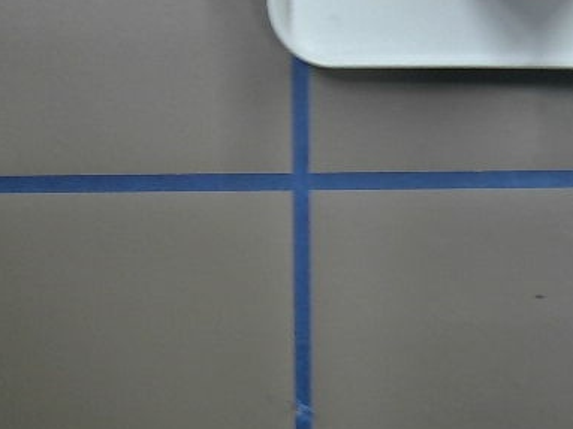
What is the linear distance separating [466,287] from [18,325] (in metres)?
0.261

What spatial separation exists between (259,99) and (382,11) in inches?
3.24

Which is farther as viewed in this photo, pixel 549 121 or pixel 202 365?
pixel 202 365

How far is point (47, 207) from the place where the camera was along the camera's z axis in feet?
1.337

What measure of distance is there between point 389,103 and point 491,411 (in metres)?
0.189

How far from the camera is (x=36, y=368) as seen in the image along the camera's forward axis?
0.415m

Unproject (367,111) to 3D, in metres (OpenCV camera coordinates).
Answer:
(0.045, -0.058, 0.390)

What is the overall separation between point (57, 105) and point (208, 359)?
0.549 feet

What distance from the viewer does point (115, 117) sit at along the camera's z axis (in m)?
0.401

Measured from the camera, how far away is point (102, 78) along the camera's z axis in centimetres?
40.0

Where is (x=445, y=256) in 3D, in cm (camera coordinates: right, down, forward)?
(9.1, 2.4, 39.2)

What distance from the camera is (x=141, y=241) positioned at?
15.94 inches

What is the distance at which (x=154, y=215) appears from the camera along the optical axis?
1.322ft

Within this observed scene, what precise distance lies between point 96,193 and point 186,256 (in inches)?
2.43

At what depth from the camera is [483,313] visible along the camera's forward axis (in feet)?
1.290

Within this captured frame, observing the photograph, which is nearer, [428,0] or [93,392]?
[428,0]

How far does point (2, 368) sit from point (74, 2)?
8.44 inches

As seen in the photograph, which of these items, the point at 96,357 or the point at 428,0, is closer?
the point at 428,0

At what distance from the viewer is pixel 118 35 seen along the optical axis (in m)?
0.397

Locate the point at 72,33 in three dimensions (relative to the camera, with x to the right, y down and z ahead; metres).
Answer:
(-0.118, -0.100, 0.399)

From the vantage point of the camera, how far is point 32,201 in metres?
0.408
